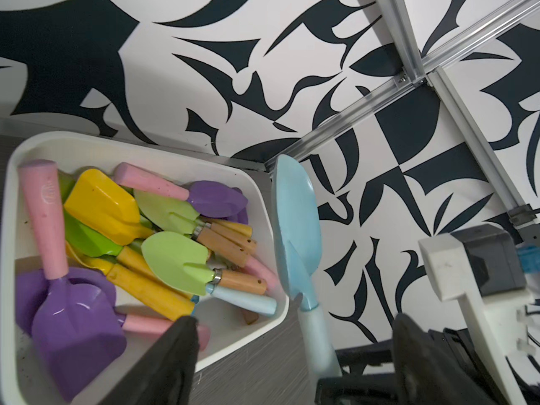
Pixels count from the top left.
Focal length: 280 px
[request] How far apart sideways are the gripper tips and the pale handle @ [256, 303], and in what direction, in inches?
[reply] 1.9 inches to the left.
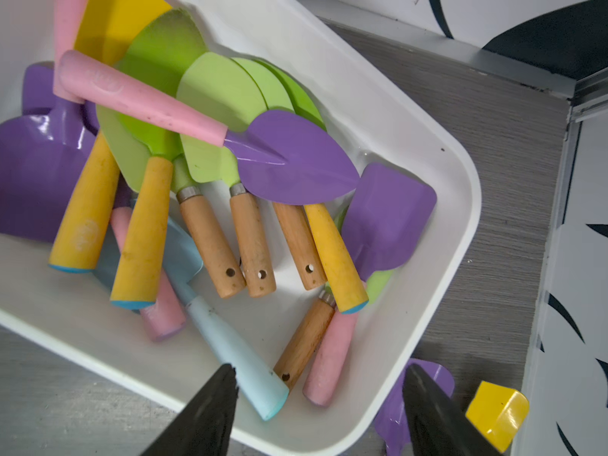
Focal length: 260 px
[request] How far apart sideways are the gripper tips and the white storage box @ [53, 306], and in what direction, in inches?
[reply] 7.0 inches to the left.
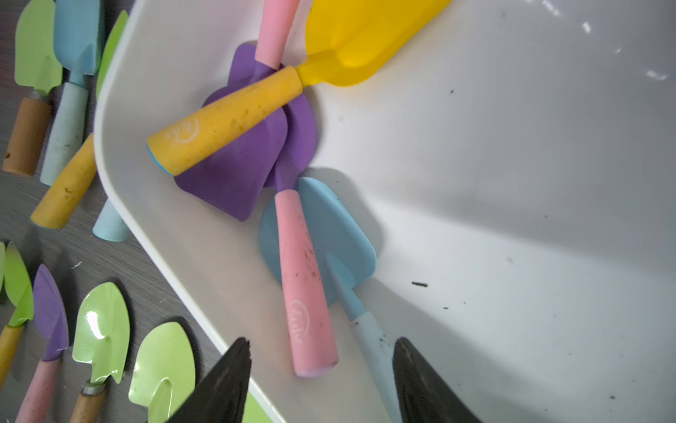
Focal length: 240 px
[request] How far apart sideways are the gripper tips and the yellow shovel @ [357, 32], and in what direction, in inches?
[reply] 0.7 inches to the right.
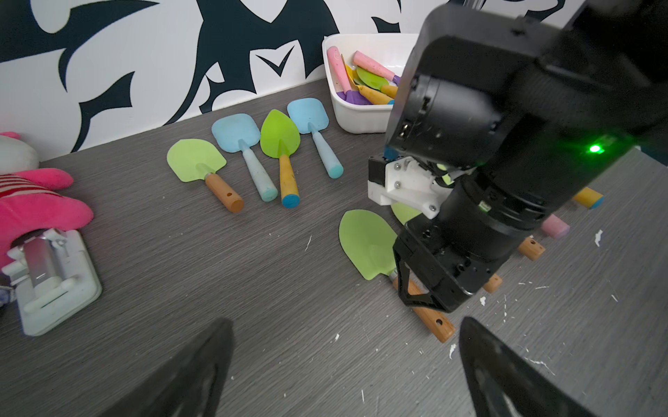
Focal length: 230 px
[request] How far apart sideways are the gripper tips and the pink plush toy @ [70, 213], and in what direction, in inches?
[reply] 13.5 inches to the left.
